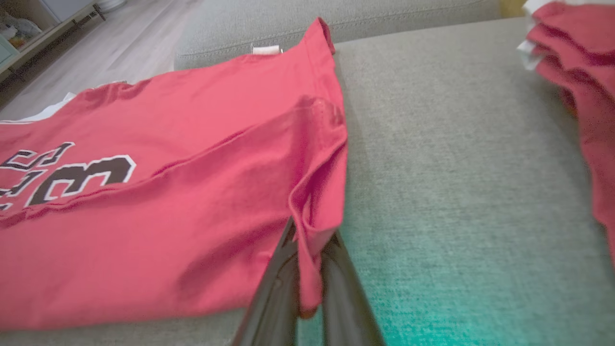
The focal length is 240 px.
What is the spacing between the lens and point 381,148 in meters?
0.12

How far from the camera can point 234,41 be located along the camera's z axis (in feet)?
1.20

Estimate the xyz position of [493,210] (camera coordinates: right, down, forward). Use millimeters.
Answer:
(77, 8, 97)

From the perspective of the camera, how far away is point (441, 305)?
0.08 meters

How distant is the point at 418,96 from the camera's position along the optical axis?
14.6cm

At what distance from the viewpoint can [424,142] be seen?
0.12 m

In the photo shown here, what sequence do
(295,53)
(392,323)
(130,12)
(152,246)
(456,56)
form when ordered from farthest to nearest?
(130,12), (295,53), (456,56), (152,246), (392,323)

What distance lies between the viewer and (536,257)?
0.08 metres

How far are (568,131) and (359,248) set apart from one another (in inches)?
4.85

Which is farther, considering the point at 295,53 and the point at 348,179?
the point at 295,53

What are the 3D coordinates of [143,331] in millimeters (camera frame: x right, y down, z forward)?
(-67, 57, 93)

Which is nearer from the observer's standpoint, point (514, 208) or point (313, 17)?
point (514, 208)

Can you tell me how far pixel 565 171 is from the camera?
0.10m

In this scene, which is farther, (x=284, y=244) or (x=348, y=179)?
(x=348, y=179)

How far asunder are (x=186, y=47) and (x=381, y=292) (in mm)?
469

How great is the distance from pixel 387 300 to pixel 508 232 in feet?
0.18

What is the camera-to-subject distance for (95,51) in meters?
1.57

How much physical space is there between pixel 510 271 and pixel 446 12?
38.7 cm

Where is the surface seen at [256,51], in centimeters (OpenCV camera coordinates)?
(-5.2, -14.0, 23.4)

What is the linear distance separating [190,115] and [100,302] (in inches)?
5.23

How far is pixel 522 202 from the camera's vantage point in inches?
3.81

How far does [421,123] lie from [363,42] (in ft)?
0.47

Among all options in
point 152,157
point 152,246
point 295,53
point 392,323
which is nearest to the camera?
point 392,323
